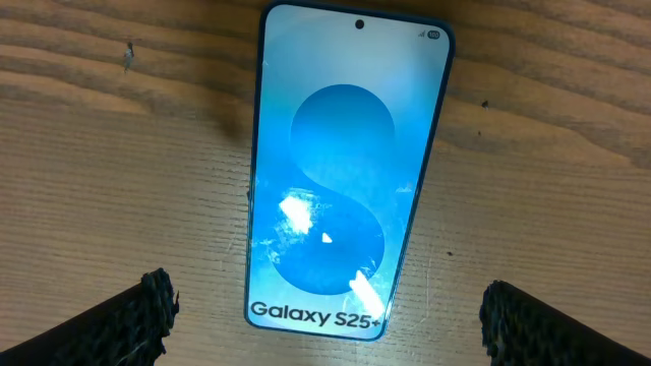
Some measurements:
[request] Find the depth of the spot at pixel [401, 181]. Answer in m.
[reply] Close to 0.145 metres.
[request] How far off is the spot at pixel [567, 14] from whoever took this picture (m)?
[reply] Estimated at 0.130 metres.
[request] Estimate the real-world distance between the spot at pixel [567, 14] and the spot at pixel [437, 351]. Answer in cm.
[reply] Best guess: 17.9 centimetres.
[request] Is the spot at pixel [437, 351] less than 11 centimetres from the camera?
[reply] no
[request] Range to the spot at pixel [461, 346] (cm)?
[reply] 19.0 centimetres from the camera.
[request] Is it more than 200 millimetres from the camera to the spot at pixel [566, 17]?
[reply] no
